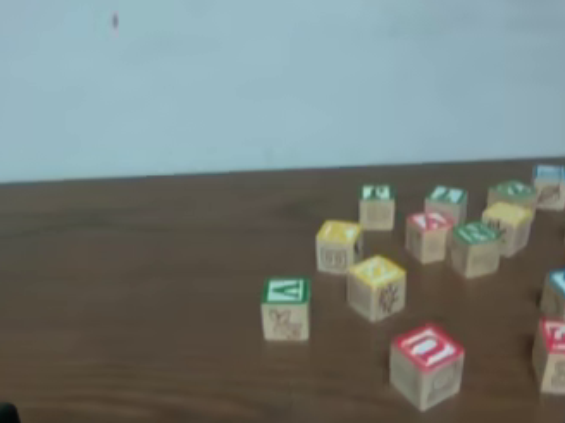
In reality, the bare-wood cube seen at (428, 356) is 4.5 cm wide.
